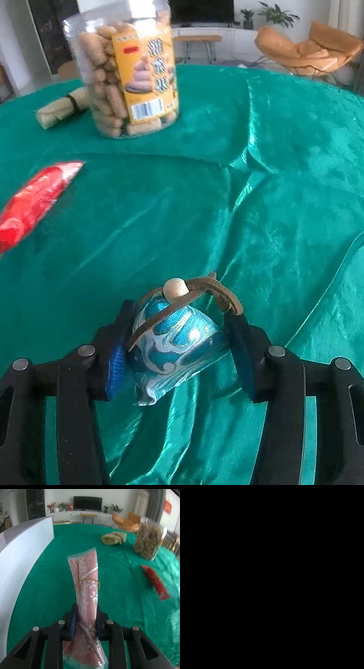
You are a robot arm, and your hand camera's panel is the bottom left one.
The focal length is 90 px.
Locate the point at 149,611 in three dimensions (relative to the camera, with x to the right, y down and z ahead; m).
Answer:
(0.139, 0.071, 0.153)

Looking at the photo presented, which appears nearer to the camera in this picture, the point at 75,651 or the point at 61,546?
the point at 75,651

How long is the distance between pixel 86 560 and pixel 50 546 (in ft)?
0.747

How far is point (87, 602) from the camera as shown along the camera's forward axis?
0.321ft

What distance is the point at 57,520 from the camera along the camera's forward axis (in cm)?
219.8

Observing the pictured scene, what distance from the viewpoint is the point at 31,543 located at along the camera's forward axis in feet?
0.576

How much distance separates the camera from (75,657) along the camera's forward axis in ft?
0.220

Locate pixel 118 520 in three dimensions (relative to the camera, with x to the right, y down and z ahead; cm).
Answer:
(65.9, -132.1, 150.7)

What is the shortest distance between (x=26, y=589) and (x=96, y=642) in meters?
0.183

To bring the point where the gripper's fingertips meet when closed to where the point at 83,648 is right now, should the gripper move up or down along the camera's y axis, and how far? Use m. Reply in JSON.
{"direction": "down", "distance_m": 0.033}

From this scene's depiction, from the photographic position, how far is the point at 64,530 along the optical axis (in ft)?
1.244

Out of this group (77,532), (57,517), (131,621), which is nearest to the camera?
(131,621)

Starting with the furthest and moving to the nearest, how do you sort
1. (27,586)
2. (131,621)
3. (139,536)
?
(139,536), (27,586), (131,621)

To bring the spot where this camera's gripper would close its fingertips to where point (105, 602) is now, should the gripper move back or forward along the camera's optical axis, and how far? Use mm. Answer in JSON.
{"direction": "forward", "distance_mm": 33}

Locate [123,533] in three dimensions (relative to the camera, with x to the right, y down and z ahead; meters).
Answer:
(0.151, -0.203, 0.323)

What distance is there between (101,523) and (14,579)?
9.250ft

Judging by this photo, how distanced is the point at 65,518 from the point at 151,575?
2937mm

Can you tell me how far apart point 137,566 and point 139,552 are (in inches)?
3.65

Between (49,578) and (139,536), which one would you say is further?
(139,536)

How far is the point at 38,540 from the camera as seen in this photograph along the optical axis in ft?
0.680

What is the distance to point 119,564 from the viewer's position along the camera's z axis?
0.236 metres

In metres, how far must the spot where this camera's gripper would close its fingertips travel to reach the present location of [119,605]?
0.075

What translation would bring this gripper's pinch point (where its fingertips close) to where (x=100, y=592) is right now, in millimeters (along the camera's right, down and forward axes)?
(30, -16, 46)

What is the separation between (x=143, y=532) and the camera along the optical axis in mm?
245

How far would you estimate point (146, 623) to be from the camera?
13.5 centimetres

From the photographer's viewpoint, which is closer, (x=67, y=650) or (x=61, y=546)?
(x=67, y=650)

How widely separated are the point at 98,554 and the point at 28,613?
9.55 inches
